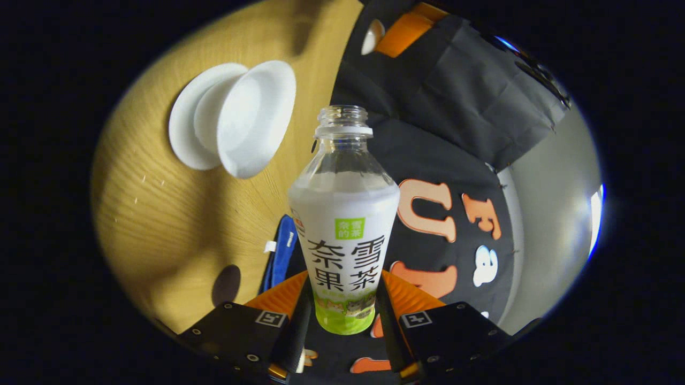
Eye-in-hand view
Does the point at <305, 298> lie farther from the camera than the point at <381, 89>?
no

Does the point at <425, 85> lie farther from the camera than the point at <386, 309>?
yes

Tell me how far into the scene the point at <334, 158> sits, measured from the camera. [meters]
about 0.076 meters

Depth reading at the point at <325, 279> (meters)?
about 0.086 meters

I want to know how far the point at <377, 262> is from the camera. [meters]
about 0.085 meters

So how far is the point at <386, 309> from the point at <305, 298> (meters)?
about 0.051 meters

how far the point at <425, 85> from the point at <325, 279>
[meters]
about 0.912 meters

